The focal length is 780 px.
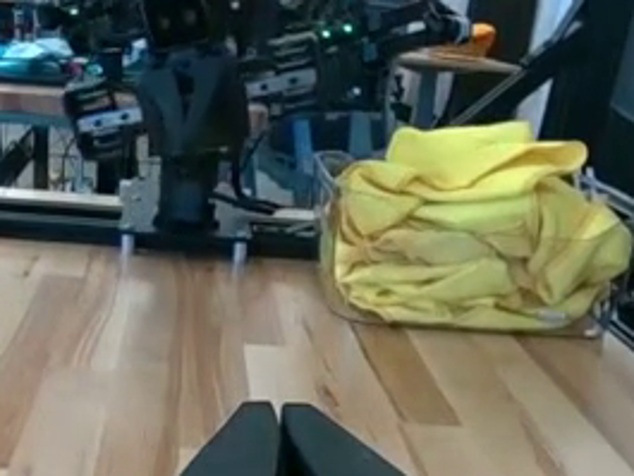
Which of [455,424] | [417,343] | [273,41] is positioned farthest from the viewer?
[417,343]

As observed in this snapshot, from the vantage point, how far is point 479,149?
645 millimetres

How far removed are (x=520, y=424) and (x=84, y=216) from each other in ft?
1.563

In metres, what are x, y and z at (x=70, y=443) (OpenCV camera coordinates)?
(-0.137, 0.114, 0.409)

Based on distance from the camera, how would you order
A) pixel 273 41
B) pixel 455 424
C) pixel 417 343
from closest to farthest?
pixel 455 424 < pixel 273 41 < pixel 417 343

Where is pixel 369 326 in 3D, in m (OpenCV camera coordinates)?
(0.040, 0.072, 0.631)

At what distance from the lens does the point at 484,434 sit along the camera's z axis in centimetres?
48.7

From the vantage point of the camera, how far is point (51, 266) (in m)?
0.661

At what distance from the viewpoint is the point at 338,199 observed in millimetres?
642

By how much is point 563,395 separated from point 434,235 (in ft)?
0.494

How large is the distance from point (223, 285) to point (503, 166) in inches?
9.82

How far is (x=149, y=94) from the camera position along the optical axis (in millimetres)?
539

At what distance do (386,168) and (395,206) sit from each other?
0.110 ft

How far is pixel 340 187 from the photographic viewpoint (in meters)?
0.632

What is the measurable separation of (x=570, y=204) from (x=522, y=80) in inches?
6.69

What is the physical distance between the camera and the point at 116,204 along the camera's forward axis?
2.664ft

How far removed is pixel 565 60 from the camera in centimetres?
76.5

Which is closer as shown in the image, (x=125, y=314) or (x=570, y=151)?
(x=125, y=314)

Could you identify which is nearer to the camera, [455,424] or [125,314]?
[455,424]

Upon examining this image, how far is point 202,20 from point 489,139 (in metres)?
0.250

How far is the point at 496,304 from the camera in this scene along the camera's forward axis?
0.648 meters

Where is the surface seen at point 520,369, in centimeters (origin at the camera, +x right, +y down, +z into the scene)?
(14.7, 9.8, 58.7)
